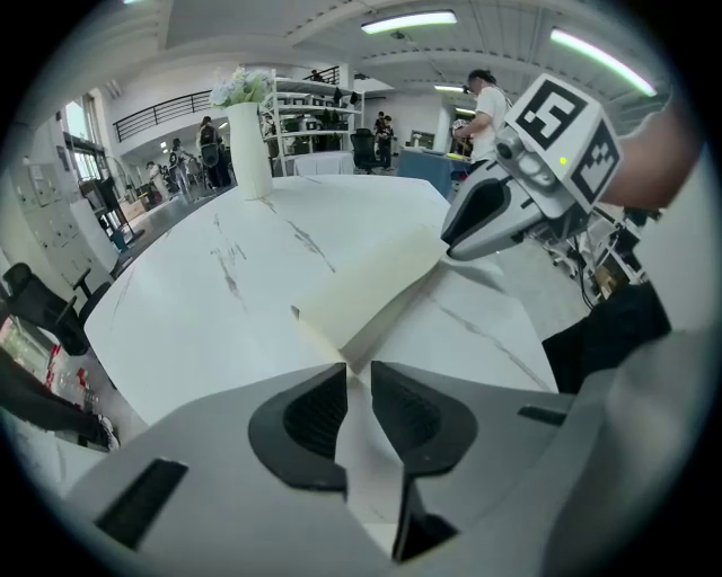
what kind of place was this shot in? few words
a large indoor lab or workshop
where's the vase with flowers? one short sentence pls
The vase is on the table, near its far edge.
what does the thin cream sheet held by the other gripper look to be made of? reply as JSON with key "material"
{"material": "paper or thin fabric"}
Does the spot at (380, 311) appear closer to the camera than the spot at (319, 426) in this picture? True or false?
False.
